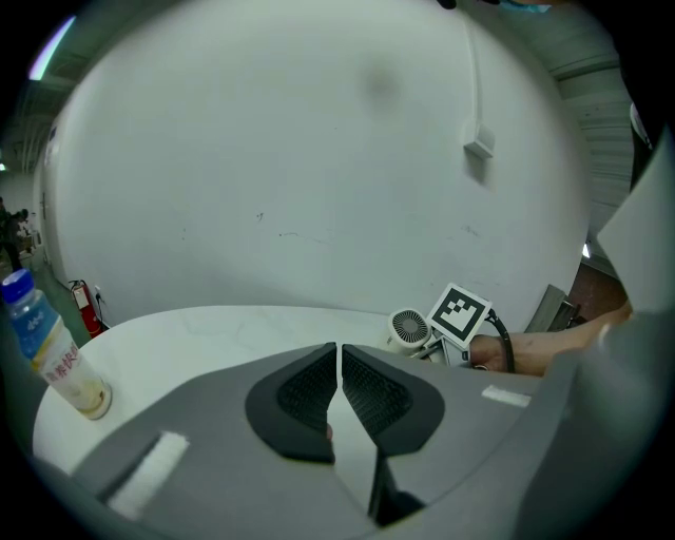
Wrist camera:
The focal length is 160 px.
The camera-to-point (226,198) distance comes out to 32.8 centimetres.
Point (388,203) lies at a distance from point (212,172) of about 45.1 centimetres.
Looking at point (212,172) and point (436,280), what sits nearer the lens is point (212,172).
